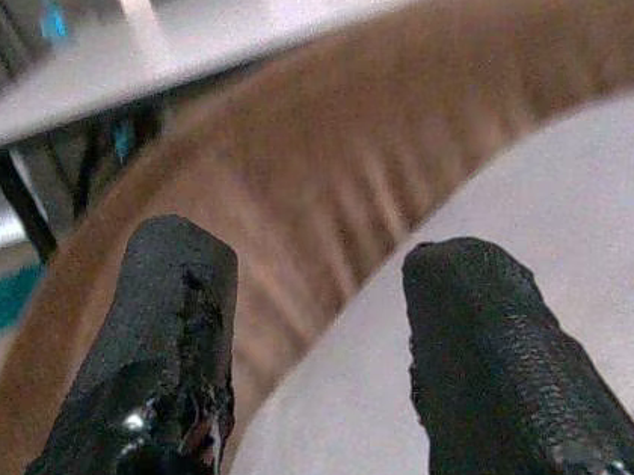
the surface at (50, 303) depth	432 millimeters
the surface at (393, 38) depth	518 millimeters
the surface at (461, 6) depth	514 millimeters
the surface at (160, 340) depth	66 millimeters
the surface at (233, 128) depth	505 millimeters
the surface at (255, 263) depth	479 millimeters
